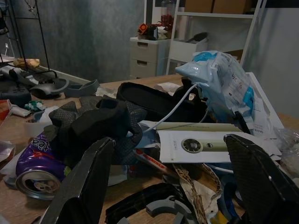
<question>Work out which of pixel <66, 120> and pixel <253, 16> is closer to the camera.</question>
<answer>pixel <66, 120></answer>
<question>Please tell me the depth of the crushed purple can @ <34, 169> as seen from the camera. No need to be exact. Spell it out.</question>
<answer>two hundred eleven millimetres</answer>
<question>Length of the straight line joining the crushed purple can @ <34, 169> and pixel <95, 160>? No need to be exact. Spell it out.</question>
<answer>one hundred seventy-six millimetres</answer>
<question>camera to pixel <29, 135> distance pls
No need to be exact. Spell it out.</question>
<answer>three hundred three millimetres</answer>
